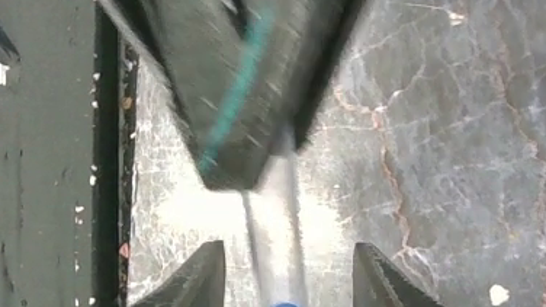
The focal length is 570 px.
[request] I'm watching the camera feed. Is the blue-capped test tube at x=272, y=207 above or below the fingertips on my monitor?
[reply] Above.
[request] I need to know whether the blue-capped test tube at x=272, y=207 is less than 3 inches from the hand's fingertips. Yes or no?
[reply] Yes.
